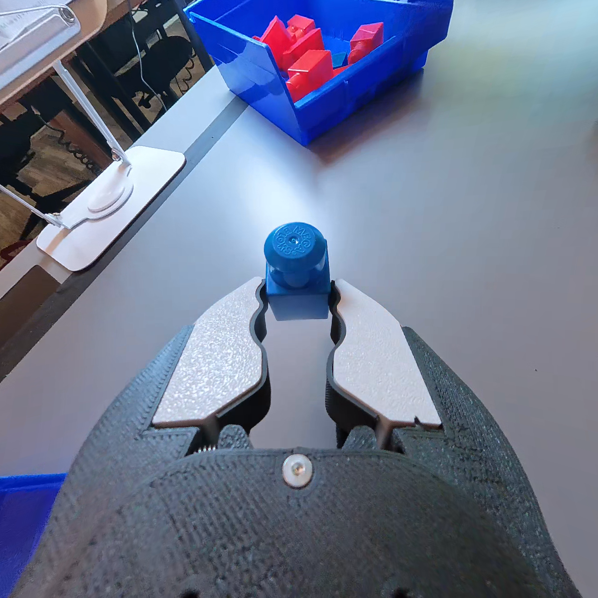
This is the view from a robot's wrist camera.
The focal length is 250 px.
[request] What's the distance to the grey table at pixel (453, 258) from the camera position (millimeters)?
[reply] 197
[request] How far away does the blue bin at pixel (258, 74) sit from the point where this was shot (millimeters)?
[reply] 280
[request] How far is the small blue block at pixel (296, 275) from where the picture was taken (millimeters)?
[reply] 107
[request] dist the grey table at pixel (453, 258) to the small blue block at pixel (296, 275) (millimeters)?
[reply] 153
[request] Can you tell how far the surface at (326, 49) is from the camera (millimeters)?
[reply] 408
